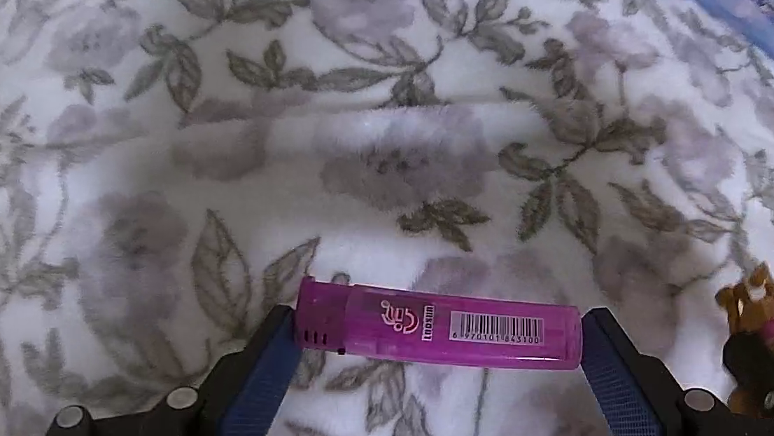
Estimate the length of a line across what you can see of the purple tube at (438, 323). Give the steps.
Actual size ≈ 1.8 cm
Endpoints: (434, 363), (442, 295)
Apparent size = √((442 − 434)² + (363 − 295)²) = 68 px
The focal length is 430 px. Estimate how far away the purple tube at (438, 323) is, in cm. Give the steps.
Depth = focal length × actual size / apparent size = 430 × 1.8 / 68 = 11.4 cm
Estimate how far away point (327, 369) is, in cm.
15.1
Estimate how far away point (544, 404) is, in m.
0.160
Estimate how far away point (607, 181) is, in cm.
20.0
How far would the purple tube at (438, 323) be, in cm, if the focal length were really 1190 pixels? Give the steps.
Depth = focal length × actual size / apparent size = 1190 × 1.8 / 68 = 31.5 cm
